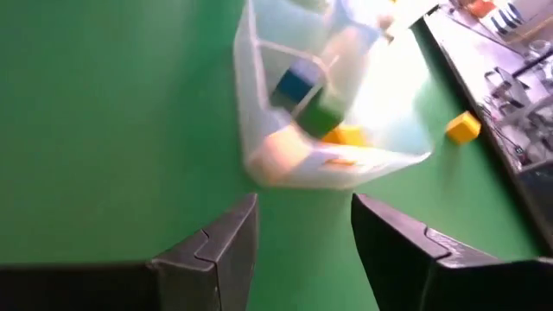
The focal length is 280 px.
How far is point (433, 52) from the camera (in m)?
0.550
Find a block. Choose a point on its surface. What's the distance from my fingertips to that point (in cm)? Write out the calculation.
Where the fingertips would meet: pixel (309, 204), depth ≈ 10.9 cm
Block: pixel (463, 126), depth ≈ 40.1 cm
Forward = object depth - fingertip depth = 40.1 - 10.9 = 29.2 cm
Right of the fingertips ≈ 24.9 cm
Down from the fingertips ≈ -6.1 cm
Total distance = sqrt(forward^2 + right^2 + down^2) = sqrt(29.2^2 + 24.9^2 + (-6.1)^2) = 38.9 cm
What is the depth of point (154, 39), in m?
0.252
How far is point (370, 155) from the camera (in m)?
0.187
